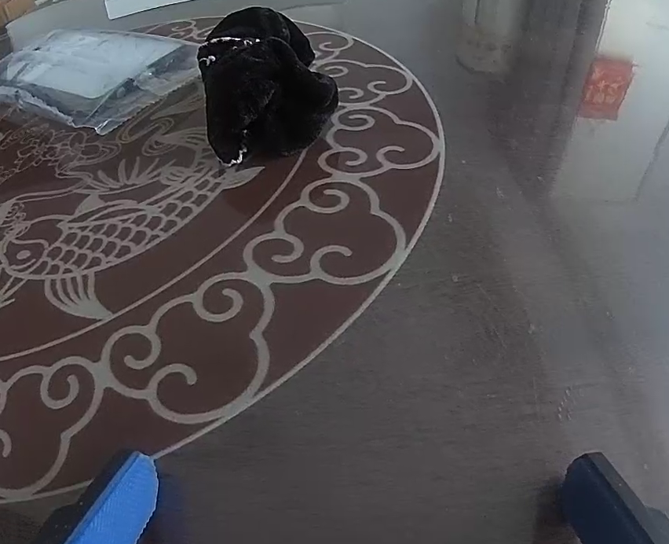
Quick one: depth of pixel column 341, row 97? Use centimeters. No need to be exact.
23cm

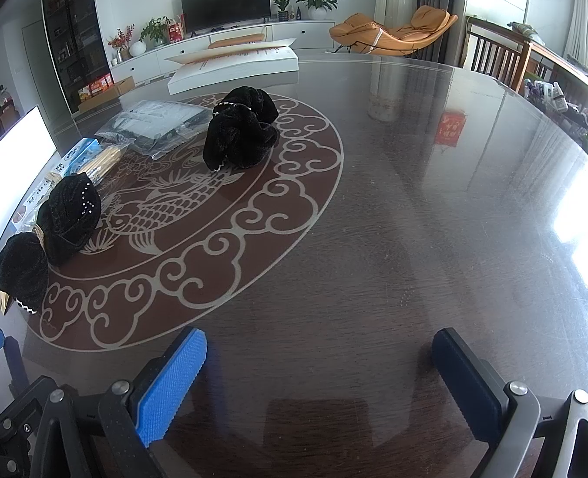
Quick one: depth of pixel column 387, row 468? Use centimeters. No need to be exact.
8cm

